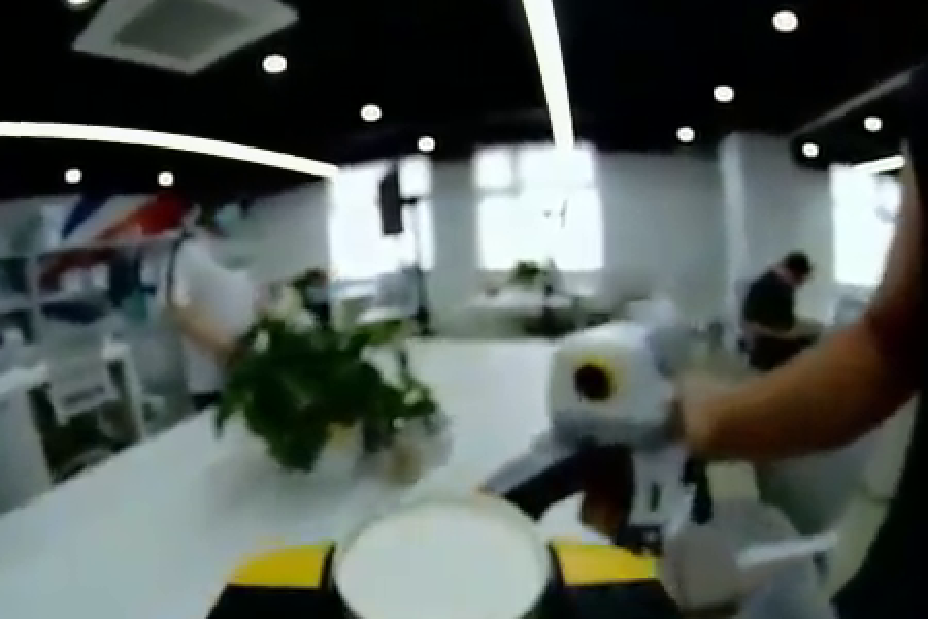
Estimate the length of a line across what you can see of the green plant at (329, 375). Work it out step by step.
True span ~ 20.7 cm
Endpoints: (324, 447), (333, 329)
Apparent span = sqrt((333 - 324)**2 + (447 - 329)**2) = 118 px
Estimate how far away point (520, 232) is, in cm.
519.9
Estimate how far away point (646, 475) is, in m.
0.221
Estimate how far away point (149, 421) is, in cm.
171.6
